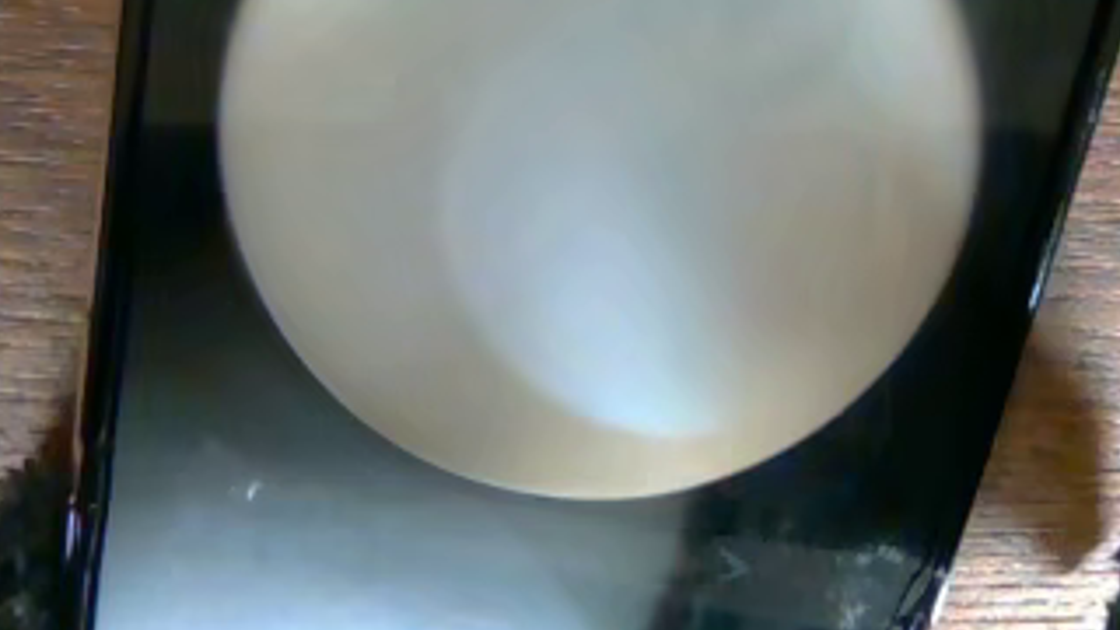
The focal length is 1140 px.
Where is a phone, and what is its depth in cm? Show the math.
Location: (358, 617)
Opposite edges: (117, 111), (1064, 201)
Size in the image = √((1064 − 117)² + (201 − 111)²) = 951 px
Real size ≈ 7.7 cm
Distance from the camera = focal length × real size / size in the image = 1140 × 7.7 / 951 = 9.2 cm
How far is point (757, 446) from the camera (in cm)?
9.6
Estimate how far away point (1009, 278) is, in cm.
9.5
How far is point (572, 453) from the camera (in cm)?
9.4
